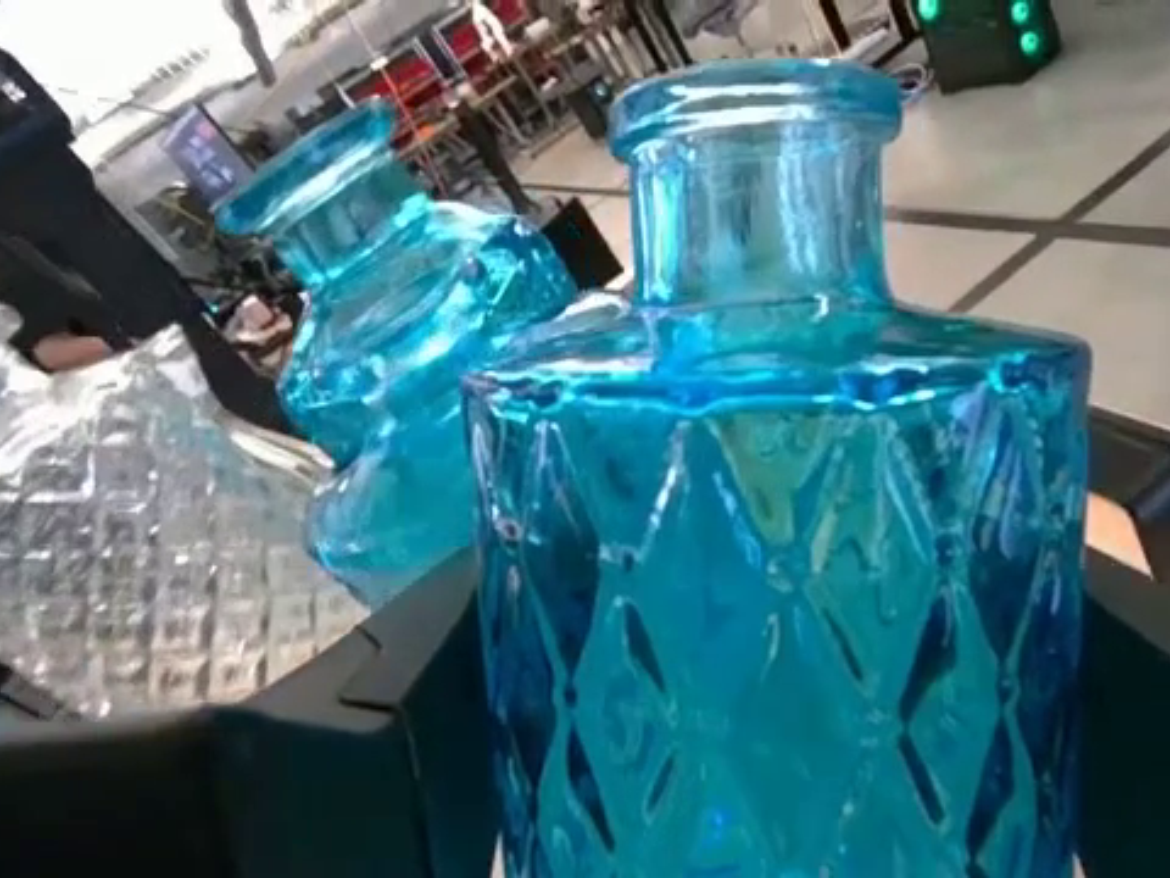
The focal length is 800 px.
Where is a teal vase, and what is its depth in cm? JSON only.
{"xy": [783, 515], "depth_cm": 6.6}
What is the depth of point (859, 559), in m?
0.067
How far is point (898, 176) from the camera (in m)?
3.007
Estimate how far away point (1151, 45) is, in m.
2.748
